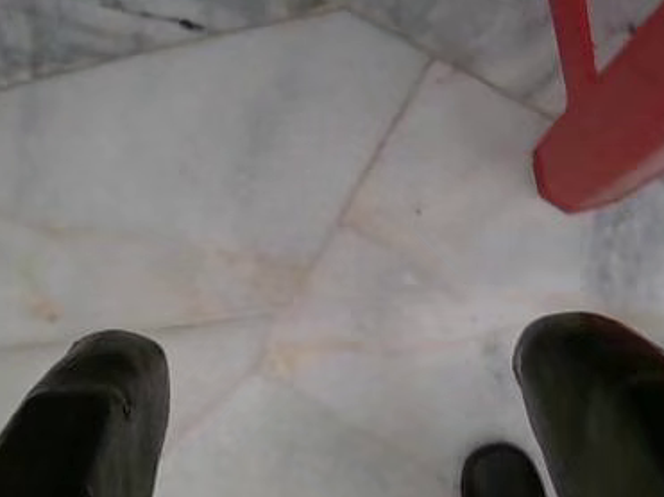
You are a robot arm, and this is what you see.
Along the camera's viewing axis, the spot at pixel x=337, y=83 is 671 millimeters out.
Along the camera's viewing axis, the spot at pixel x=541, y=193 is 650 millimeters out.
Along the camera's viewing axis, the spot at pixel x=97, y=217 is 677 millimeters out.
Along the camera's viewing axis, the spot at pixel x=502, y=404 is 638 millimeters out.
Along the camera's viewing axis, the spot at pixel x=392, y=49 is 669 millimeters out.
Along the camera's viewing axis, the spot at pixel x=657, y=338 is 637 millimeters out.
